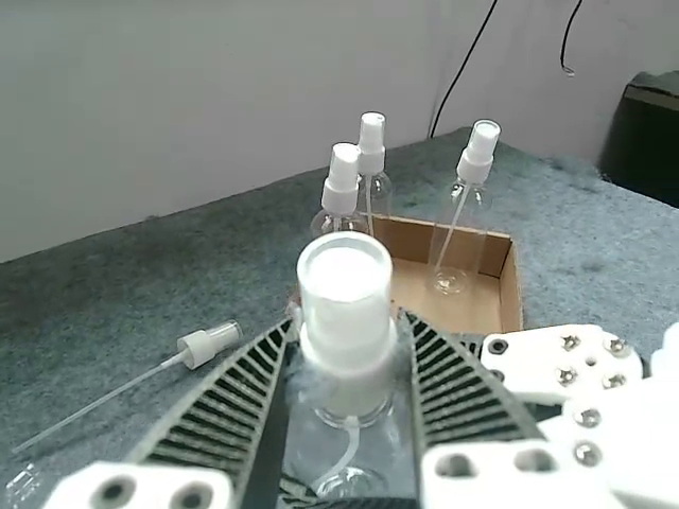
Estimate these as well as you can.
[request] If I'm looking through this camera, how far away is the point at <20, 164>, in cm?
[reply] About 48.5cm
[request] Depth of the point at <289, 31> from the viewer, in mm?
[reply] About 558mm
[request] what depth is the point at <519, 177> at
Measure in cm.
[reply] About 69.9cm
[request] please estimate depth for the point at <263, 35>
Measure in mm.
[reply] About 545mm
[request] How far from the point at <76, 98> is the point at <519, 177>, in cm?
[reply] About 56.9cm
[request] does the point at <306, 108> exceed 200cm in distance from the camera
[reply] Nope
